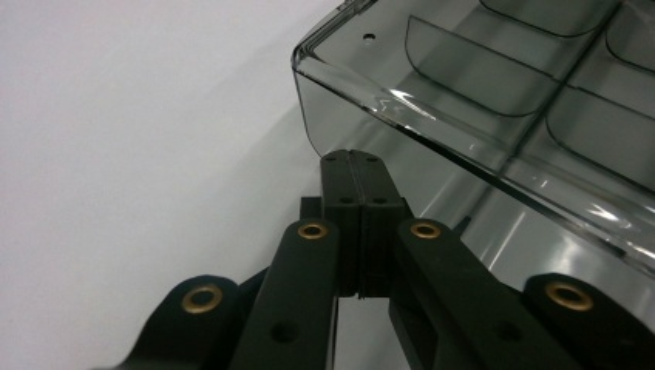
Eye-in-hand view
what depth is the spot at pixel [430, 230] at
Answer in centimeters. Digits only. 7.4
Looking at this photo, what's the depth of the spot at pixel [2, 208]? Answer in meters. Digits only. 0.133
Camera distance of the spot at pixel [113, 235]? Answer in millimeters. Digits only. 124
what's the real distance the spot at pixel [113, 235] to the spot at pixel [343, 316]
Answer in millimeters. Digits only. 90
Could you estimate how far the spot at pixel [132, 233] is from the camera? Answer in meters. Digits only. 0.124
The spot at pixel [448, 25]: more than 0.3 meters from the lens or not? No.
